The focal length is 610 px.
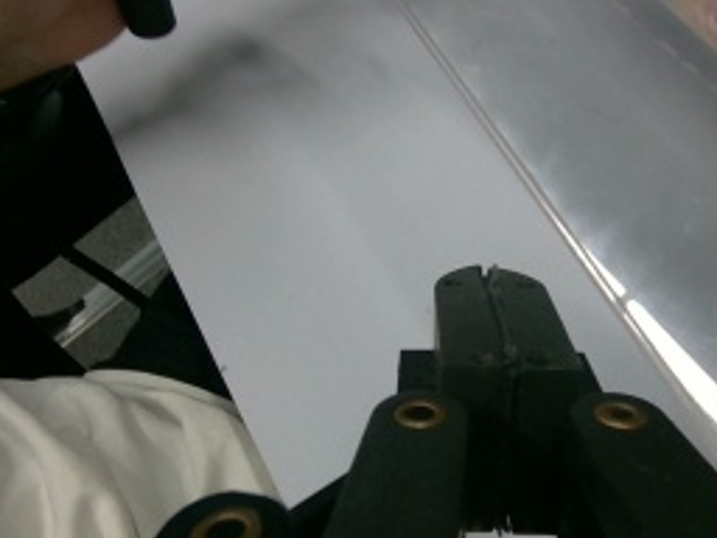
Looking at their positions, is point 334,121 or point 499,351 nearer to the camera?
point 499,351

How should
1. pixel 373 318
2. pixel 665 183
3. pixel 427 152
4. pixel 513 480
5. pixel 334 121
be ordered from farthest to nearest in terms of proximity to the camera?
pixel 334 121
pixel 427 152
pixel 373 318
pixel 665 183
pixel 513 480

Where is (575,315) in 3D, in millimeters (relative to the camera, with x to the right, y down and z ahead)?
(60, 13, 164)

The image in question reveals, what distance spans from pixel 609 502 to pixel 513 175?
0.158 m

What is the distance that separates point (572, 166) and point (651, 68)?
0.049m

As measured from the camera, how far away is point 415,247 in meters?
0.206

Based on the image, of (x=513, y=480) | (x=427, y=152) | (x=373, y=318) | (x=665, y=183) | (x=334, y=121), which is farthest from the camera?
(x=334, y=121)

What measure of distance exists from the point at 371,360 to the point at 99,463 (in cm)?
11.3

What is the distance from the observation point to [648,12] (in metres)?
0.217

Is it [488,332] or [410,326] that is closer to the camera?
[488,332]

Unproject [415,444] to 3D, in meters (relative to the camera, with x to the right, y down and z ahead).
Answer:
(0.006, 0.019, 0.065)

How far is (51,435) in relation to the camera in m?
0.238

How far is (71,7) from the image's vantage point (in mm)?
278

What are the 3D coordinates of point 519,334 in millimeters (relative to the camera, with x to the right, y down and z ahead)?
(23, 9, 84)

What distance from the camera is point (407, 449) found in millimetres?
65

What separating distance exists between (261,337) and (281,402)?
0.029 m

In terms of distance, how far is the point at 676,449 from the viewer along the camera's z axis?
6.1cm

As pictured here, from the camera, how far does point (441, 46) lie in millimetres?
267

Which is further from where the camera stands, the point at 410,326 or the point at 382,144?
the point at 382,144

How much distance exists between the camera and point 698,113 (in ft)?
0.594

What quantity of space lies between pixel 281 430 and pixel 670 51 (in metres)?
0.183

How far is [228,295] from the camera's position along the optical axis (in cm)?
24.0

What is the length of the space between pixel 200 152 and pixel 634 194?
0.695 feet
